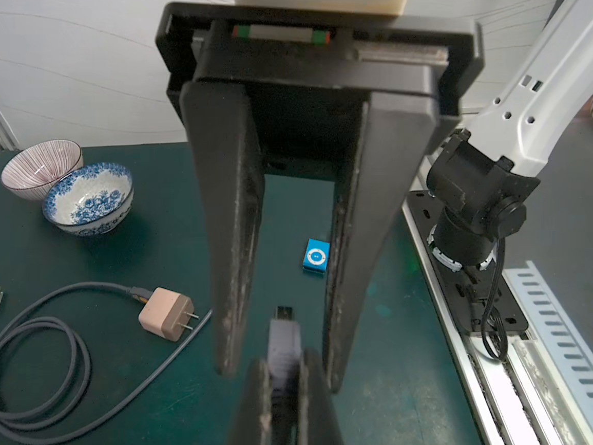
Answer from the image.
The distance separating the blue-patterned bowl near (88,199) and the loose pink charger near (167,313) is roughly 24 cm.
In reality, the loose pink charger is 5 cm wide.
The blue-patterned bowl near (88,199) is at a depth of 52 cm.
Of the loose pink charger and the striped pink bowl near (40,166), the one farther from the camera is the striped pink bowl.
